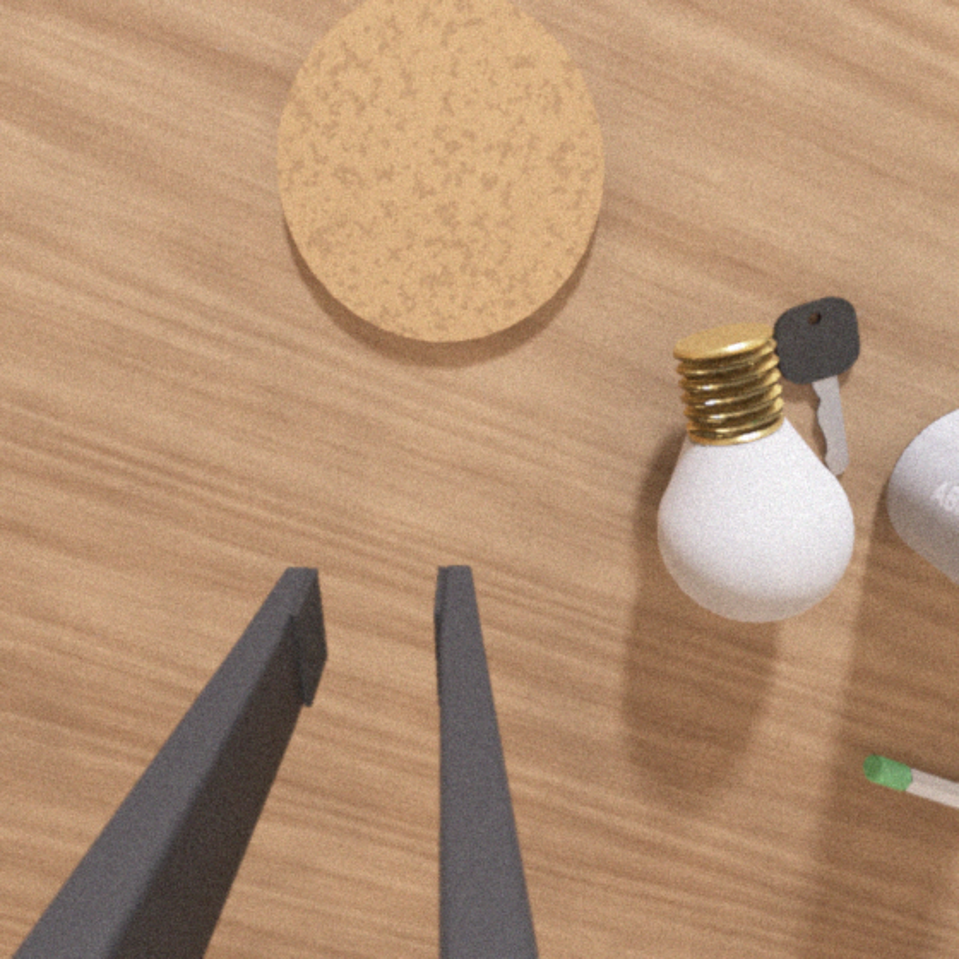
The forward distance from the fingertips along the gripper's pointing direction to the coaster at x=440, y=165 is 0.100 m.
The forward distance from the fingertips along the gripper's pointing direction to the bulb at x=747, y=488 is 0.058 m.
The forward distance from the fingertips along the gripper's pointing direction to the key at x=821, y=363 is 0.100 m.
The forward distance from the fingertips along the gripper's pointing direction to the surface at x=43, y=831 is 0.094 m.
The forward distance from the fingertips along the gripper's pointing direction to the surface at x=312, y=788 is 0.096 m.
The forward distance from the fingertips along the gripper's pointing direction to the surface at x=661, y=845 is 0.095 m.
